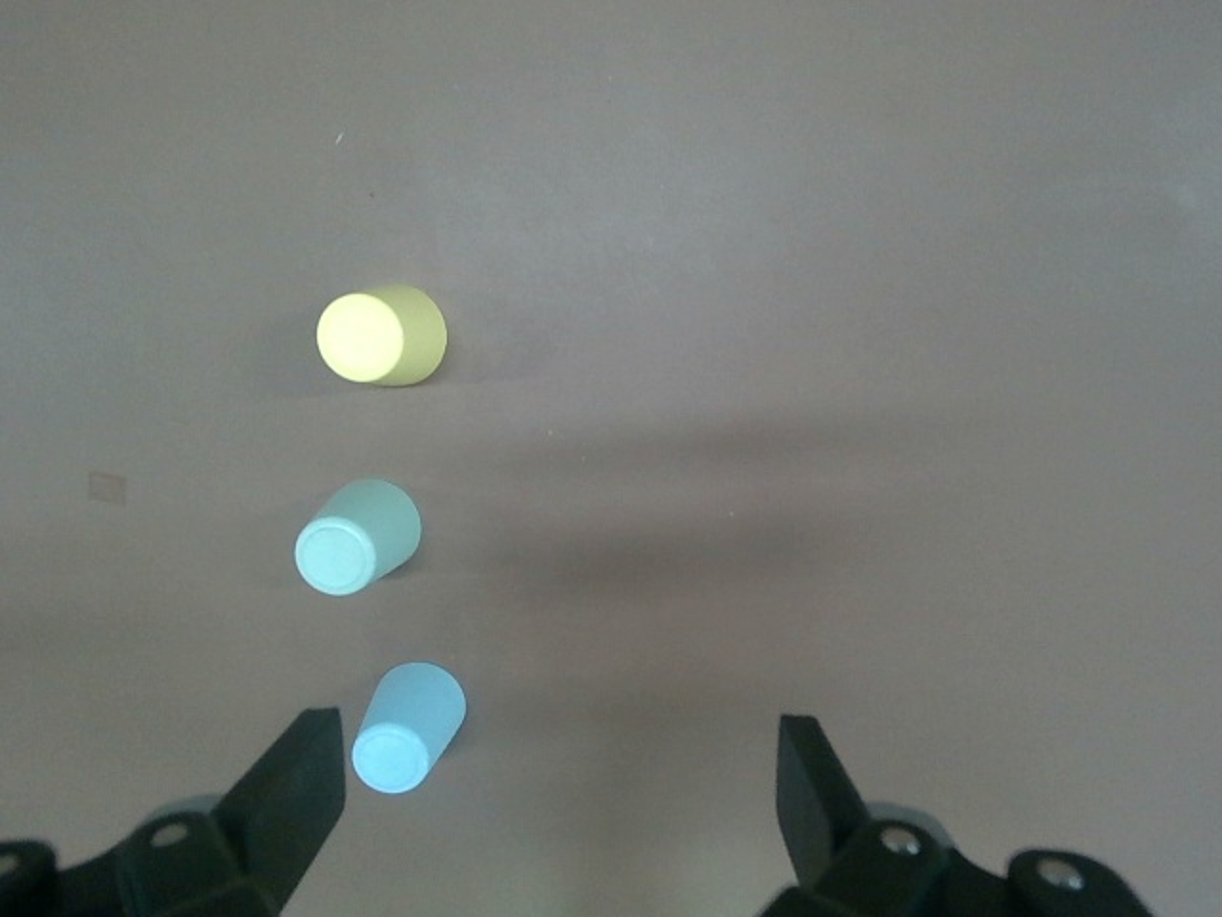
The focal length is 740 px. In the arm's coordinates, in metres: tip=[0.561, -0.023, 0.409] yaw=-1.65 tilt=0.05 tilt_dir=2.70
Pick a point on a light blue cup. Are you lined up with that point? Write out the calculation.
Light blue cup: pixel (363, 533)
Spot straight below the gripper: (606, 451)
Gap right in the image ≈ -0.163 m
Gap up in the image ≈ -0.042 m
Image right, in the arm's axes = (cos(yaw), sin(yaw)) = (cos(-1.65), sin(-1.65)) = (-0.079, -0.997)
Image up, in the arm's axes = (-sin(yaw), cos(yaw)) = (0.997, -0.079)
Move = gap right · image right + gap up · image up = -0.163 · (-0.079, -0.997) + (-0.042) · (0.997, -0.079) = (-0.029, 0.166) m
Target = tip + move = (0.561, -0.023) + (-0.029, 0.166) = (0.532, 0.143) m
Length of the move = √((-0.029)² + 0.166²) = 0.169 m
Lined up (within 0.02 m)? 0.169 ≥ 0.02, so no
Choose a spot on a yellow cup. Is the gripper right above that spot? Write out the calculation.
Yellow cup: pixel (384, 333)
Spot straight below the gripper: (606, 451)
Gap right in the image ≈ -0.139 m
Gap up in the image ≈ 0.091 m
Image right, in the arm's axes = (cos(yaw), sin(yaw)) = (cos(-1.65), sin(-1.65)) = (-0.079, -0.997)
Image up, in the arm's axes = (-sin(yaw), cos(yaw)) = (0.997, -0.079)
Move = gap right · image right + gap up · image up = -0.139 · (-0.079, -0.997) + 0.091 · (0.997, -0.079) = (0.102, 0.131) m
Target = tip + move = (0.561, -0.023) + (0.102, 0.131) = (0.663, 0.108) m
Length of the move = √(0.102² + 0.131²) = 0.166 m
Lined up (within 0.02 m)? 0.166 ≥ 0.02, so no
